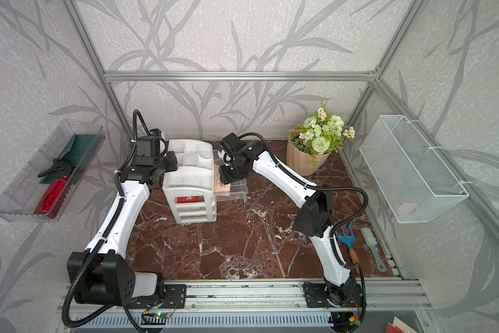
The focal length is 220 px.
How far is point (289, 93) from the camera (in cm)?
105.5
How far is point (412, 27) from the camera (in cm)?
79.5
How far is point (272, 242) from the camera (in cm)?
87.6
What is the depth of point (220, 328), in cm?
69.9
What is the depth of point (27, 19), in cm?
61.9
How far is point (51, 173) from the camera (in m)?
0.648
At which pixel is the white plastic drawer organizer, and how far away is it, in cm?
(189, 189), 74.2 cm
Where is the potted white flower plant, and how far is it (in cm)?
(320, 134), 84.8 cm
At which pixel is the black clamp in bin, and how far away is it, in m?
(67, 168), 0.668 m
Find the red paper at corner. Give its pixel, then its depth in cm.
(392, 331), 68.7 cm
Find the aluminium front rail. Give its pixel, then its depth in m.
(404, 296), 0.764 m
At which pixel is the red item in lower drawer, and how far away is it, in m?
(184, 199), 0.905 m
